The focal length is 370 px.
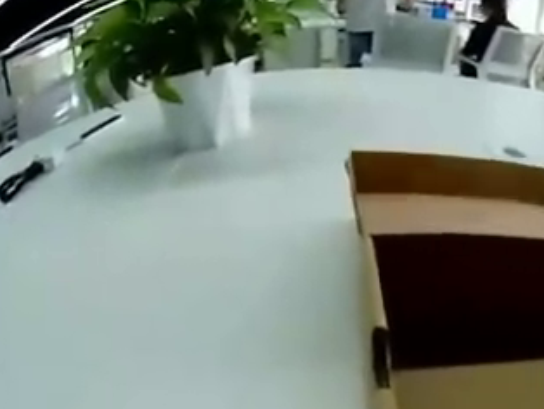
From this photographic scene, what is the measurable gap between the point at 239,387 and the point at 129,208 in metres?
0.31

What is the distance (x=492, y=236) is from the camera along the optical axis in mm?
168

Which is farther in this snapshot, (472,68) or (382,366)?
(472,68)

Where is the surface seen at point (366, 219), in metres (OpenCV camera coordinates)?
(0.060, 0.009, 0.229)

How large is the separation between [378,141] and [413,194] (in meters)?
0.23

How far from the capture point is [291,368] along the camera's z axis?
224 millimetres

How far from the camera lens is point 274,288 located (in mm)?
290

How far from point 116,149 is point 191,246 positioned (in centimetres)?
42.7

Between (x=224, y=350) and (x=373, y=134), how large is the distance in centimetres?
40.9

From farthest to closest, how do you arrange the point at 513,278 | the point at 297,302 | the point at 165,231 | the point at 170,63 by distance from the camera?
1. the point at 170,63
2. the point at 165,231
3. the point at 297,302
4. the point at 513,278

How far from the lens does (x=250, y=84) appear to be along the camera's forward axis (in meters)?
0.59

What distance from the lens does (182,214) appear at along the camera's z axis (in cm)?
41.7

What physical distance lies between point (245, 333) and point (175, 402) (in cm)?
7.2

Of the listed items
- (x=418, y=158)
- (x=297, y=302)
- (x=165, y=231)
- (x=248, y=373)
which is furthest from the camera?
(x=165, y=231)

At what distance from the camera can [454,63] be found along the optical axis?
1801 millimetres

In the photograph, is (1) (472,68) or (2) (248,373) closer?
(2) (248,373)

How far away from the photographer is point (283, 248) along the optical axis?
0.33 meters

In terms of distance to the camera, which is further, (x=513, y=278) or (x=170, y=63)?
(x=170, y=63)

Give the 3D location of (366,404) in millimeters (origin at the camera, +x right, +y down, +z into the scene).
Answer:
(53, 119, 191)

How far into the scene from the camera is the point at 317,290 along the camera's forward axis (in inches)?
11.09

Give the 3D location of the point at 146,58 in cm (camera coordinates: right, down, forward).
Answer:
(-18.8, -21.2, 46.9)

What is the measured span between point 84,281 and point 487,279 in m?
0.37

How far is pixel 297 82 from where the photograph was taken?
88.3cm
